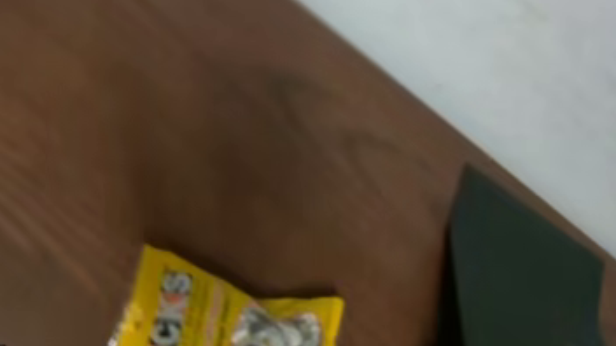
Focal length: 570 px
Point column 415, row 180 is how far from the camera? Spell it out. fifty-six centimetres
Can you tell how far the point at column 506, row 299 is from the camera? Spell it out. fifty-five centimetres
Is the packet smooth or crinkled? It looks crinkled.
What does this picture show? A shiny yellow packet with printed markings lies on a brown wood-grain surface, with a dark flat-sided object at the lower right and a pale area in the upper right corner.
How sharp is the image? Blurry and low in detail.
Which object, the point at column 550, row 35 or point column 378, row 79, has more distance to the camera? point column 378, row 79
